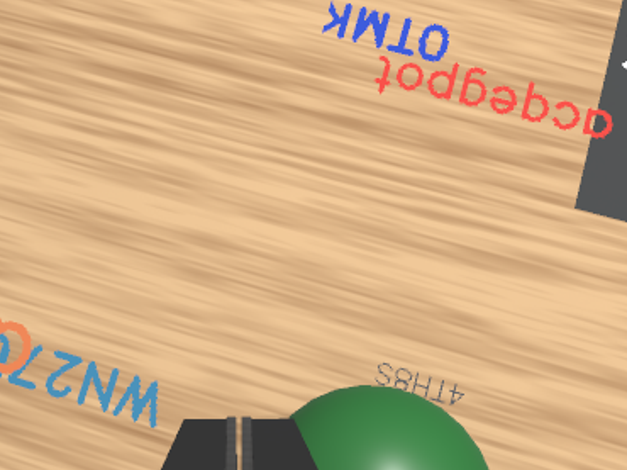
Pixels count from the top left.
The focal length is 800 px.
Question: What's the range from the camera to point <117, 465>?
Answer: 0.256m

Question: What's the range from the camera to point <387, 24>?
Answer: 0.286m

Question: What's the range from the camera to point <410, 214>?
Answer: 0.274m

